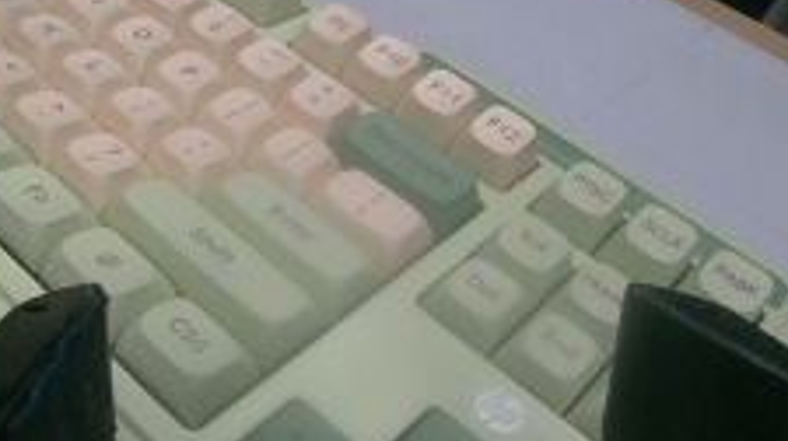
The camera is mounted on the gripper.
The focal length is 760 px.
**Looking at the picture, what's the actual width of the Ctrl key located at x=180, y=355? Roughly is fine.**
Maybe 2 cm.

**Find the real distance, not the image one, between the Ctrl key located at x=180, y=355 and the keyboard located at x=68, y=82. Roughly is fine.**
About 9 cm apart.

**Which of these is closer to the viewer: the Ctrl key located at x=180, y=355 or the keyboard located at x=68, y=82?**
I'd say the Ctrl key.

